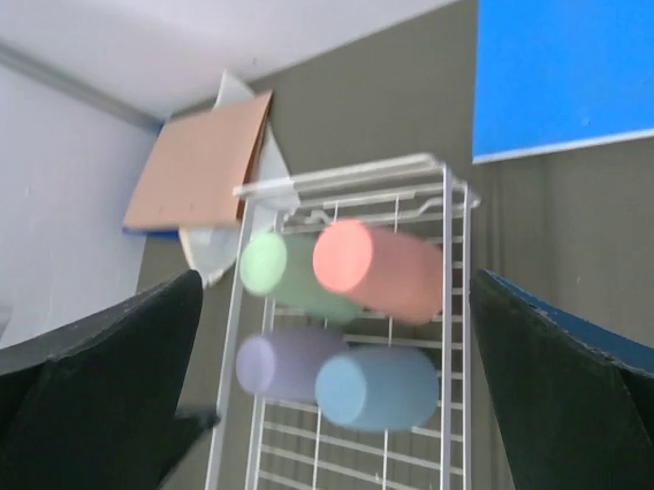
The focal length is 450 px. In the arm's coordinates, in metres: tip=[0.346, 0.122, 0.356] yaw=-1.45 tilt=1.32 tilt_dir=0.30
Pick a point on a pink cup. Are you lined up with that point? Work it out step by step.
Pink cup: pixel (386, 270)
Spot straight below the gripper: (555, 358)
Error right in the image ~ -0.088 m
Error up in the image ~ 0.061 m
Image right, in the arm's axes = (cos(yaw), sin(yaw)) = (cos(-1.45), sin(-1.45)) = (0.121, -0.993)
Image up, in the arm's axes = (-sin(yaw), cos(yaw)) = (0.993, 0.121)
Move = error right * image right + error up * image up = -0.088 * (0.121, -0.993) + 0.061 * (0.993, 0.121) = (0.050, 0.095) m
Goal = tip + move = (0.346, 0.122) + (0.050, 0.095) = (0.396, 0.217) m
Distance to move = sqrt(0.050**2 + 0.095**2) = 0.107 m
Lined up (within 0.02 m)? 0.107 >= 0.02, so no
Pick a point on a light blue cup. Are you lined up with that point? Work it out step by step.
Light blue cup: pixel (373, 389)
Spot straight below the gripper: (555, 358)
Error right in the image ~ -0.110 m
Error up in the image ~ -0.028 m
Image right, in the arm's axes = (cos(yaw), sin(yaw)) = (cos(-1.45), sin(-1.45)) = (0.121, -0.993)
Image up, in the arm's axes = (-sin(yaw), cos(yaw)) = (0.993, 0.121)
Move = error right * image right + error up * image up = -0.110 * (0.121, -0.993) + (-0.028) * (0.993, 0.121) = (-0.041, 0.106) m
Goal = tip + move = (0.346, 0.122) + (-0.041, 0.106) = (0.305, 0.228) m
Distance to move = sqrt((-0.041)**2 + 0.106**2) = 0.114 m
Lined up (within 0.02 m)? 0.114 >= 0.02, so no
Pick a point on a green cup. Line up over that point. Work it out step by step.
Green cup: pixel (275, 262)
Spot straight below the gripper: (555, 358)
Error right in the image ~ -0.188 m
Error up in the image ~ 0.078 m
Image right, in the arm's axes = (cos(yaw), sin(yaw)) = (cos(-1.45), sin(-1.45)) = (0.121, -0.993)
Image up, in the arm's axes = (-sin(yaw), cos(yaw)) = (0.993, 0.121)
Move = error right * image right + error up * image up = -0.188 * (0.121, -0.993) + 0.078 * (0.993, 0.121) = (0.055, 0.196) m
Goal = tip + move = (0.346, 0.122) + (0.055, 0.196) = (0.401, 0.318) m
Distance to move = sqrt(0.055**2 + 0.196**2) = 0.204 m
Lined up already (within 0.02 m)? 0.204 >= 0.02, so no
